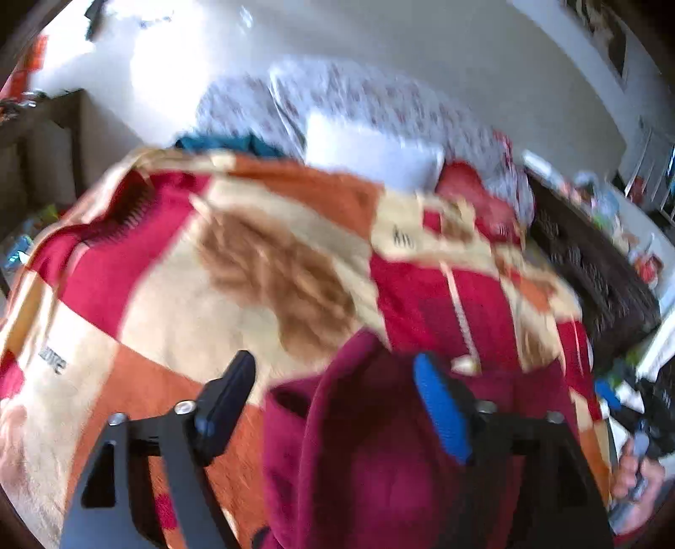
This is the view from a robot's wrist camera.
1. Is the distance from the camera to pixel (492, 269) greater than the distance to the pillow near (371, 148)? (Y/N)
N
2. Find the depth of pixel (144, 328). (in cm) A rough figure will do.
18cm
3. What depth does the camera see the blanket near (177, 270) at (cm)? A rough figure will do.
22cm
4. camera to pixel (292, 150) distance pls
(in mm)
656mm
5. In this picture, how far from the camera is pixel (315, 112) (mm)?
635mm
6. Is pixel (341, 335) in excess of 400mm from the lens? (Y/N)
N
